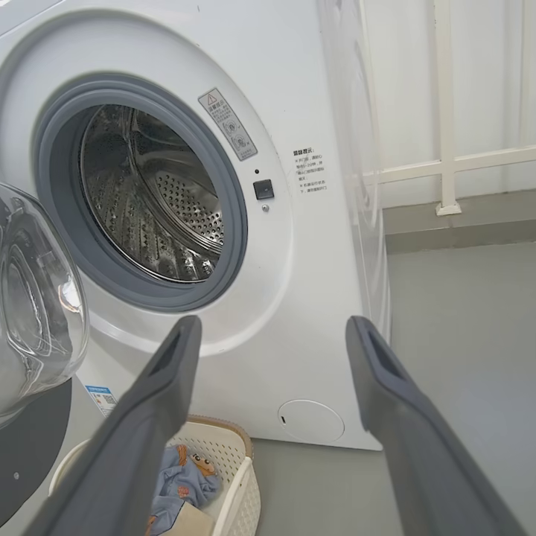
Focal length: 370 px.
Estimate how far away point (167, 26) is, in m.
0.358
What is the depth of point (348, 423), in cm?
54.5
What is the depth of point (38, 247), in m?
0.419
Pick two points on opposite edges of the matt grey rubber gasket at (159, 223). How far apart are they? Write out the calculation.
True size ≈ 32.8 cm
Endpoints: (78, 80), (205, 304)
Size in pixels = √((205 − 78)² + (304 − 80)²) = 257 px
